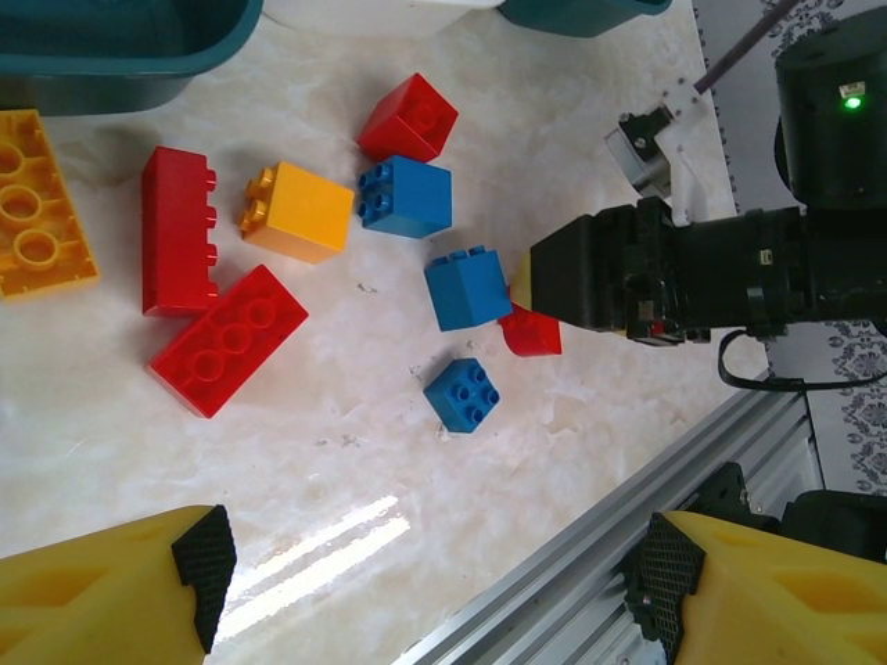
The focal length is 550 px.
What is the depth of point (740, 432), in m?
0.556
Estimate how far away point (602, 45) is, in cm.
46.1
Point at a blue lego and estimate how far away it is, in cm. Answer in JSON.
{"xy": [405, 193], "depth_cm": 28.1}
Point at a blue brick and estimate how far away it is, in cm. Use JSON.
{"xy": [466, 280], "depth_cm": 30.1}
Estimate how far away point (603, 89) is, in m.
0.457
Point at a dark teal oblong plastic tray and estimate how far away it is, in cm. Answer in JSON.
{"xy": [136, 75], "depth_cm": 17.5}
